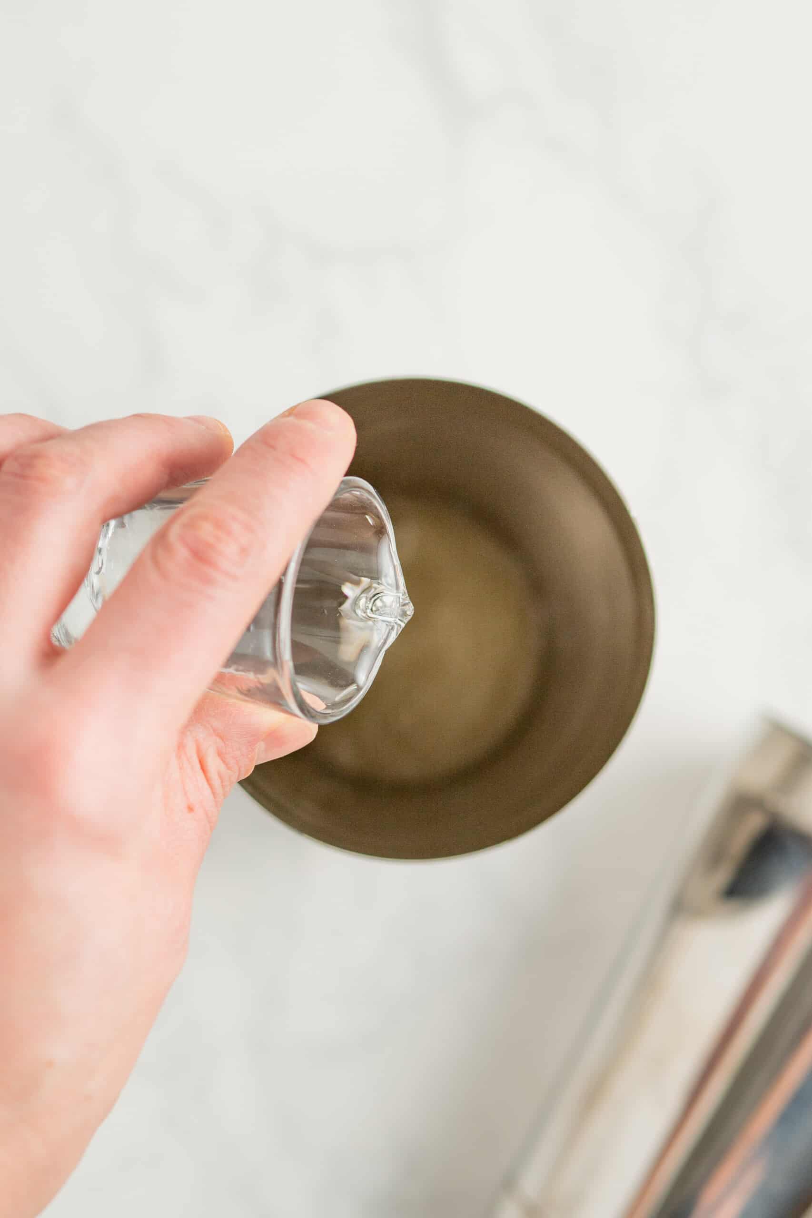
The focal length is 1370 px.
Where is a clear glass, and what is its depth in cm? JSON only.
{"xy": [296, 612], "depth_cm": 26.1}
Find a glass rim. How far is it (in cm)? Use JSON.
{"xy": [288, 616], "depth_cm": 21.7}
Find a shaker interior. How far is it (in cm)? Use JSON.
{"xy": [571, 624], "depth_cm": 27.4}
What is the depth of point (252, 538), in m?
0.202
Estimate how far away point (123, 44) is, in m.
0.334
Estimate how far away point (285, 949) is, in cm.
33.9
